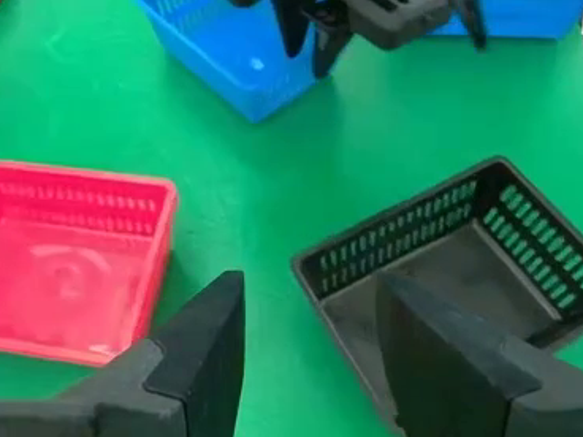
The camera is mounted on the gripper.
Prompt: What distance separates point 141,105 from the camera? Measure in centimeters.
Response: 43.0 cm

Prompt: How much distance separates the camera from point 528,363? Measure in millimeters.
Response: 68 mm

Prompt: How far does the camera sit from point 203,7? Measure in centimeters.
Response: 46.2 cm

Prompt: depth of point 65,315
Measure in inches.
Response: 12.8 in

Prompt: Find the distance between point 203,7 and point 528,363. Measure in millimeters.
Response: 462 mm

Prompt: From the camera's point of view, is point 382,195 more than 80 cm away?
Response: no

